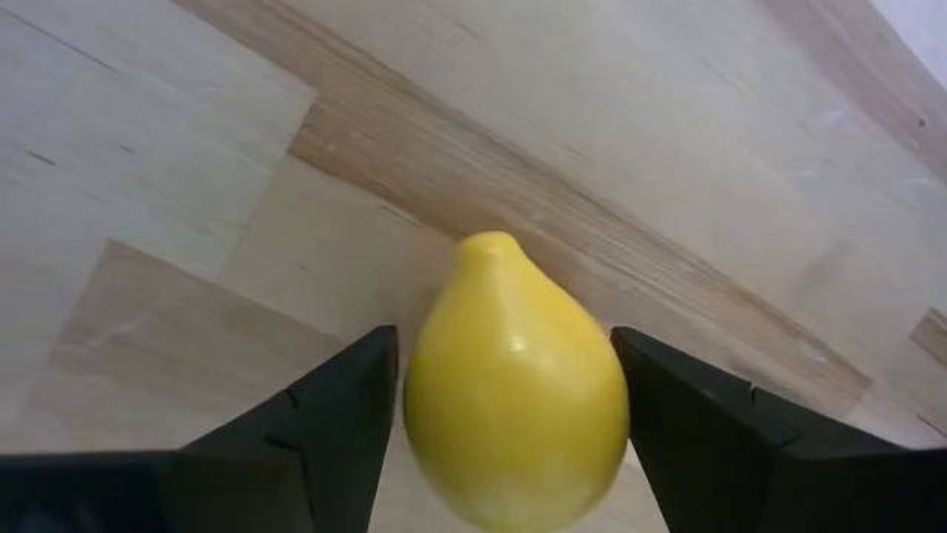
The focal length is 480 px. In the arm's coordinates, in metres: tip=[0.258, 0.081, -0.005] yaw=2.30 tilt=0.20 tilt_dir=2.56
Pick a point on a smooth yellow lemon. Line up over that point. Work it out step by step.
Smooth yellow lemon: pixel (517, 388)
Going straight down, the gripper lands at: (517, 347)
Error right in the image ≈ -0.009 m
Error up in the image ≈ 0.008 m (as if seen from straight overhead; perspective puts the point's pixel below the landing spot)
Image right, in the arm's axes = (cos(yaw), sin(yaw)) = (cos(2.30), sin(2.30)) = (-0.666, 0.746)
Image up, in the arm's axes = (-sin(yaw), cos(yaw)) = (-0.746, -0.666)
Move = error right × image right + error up × image up = -0.009 × (-0.666, 0.746) + 0.008 × (-0.746, -0.666) = (0.000, -0.012) m
New position = tip + move = (0.258, 0.081) + (0.000, -0.012) = (0.258, 0.069) m
Distance to move = √(0.000² + (-0.012)²) = 0.012 m
Already lined up (within 0.02 m)? 0.012 < 0.02, so yes
